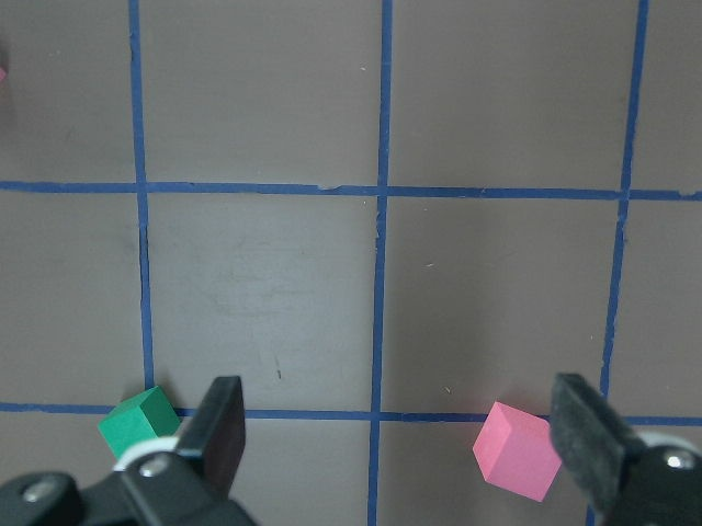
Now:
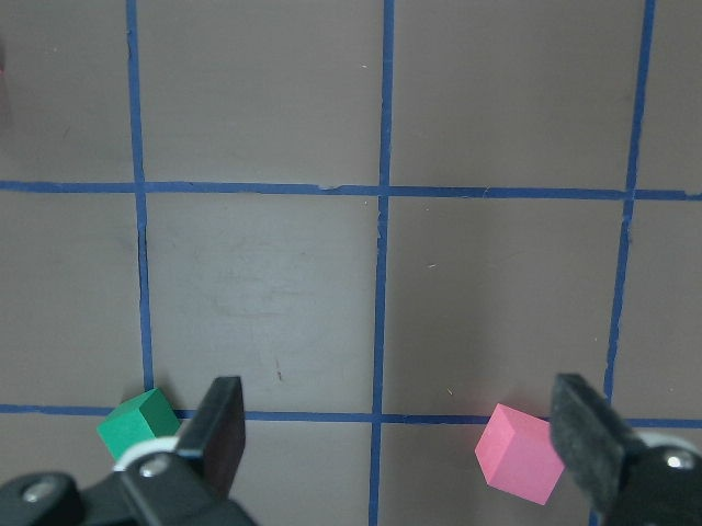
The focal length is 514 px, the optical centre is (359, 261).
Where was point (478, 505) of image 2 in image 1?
[476, 503]
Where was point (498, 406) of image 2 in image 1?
[496, 403]
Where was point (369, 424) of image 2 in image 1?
[367, 422]
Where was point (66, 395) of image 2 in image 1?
[67, 393]
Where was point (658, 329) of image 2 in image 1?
[653, 327]
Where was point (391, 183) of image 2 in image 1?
[389, 183]
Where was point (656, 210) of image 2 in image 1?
[650, 210]
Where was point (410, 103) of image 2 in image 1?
[408, 105]
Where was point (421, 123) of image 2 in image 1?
[419, 124]
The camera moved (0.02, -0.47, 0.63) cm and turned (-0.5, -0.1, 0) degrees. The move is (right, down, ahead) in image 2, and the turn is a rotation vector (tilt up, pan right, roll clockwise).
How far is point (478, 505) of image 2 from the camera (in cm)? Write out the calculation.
Same point in image 1: (476, 503)
Lens distortion: small
Without the rotation = (476, 503) rotated by (0.5, 0.1, 0) degrees = (476, 498)
Parallax in y = 498 − 505 = -7 px, too small to triangulate
Depth by eye ≈ 55.3 cm
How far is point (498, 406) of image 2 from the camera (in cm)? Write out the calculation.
Same point in image 1: (496, 403)
Lens distortion: small
Without the rotation = (496, 403) rotated by (0.5, 0.1, 0) degrees = (497, 398)
Parallax in y = 398 − 406 = -8 px, too small to triangulate
Depth by eye ≈ 52.9 cm
